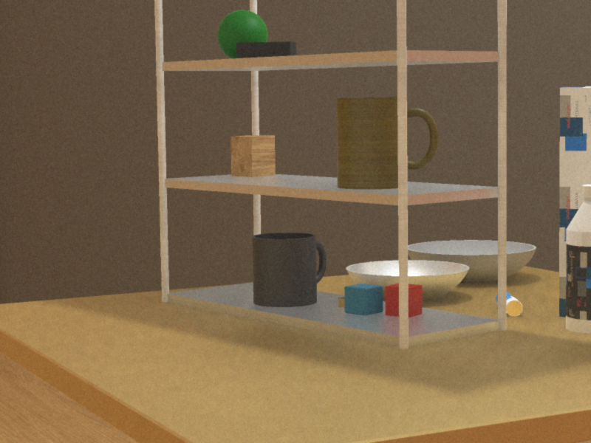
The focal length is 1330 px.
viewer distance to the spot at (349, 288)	1.60 m
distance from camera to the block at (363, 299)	1.58 m
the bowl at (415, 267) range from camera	1.86 m
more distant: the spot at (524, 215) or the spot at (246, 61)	the spot at (524, 215)
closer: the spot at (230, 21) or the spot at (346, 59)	the spot at (346, 59)
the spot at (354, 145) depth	1.52 m
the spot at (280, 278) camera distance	1.65 m
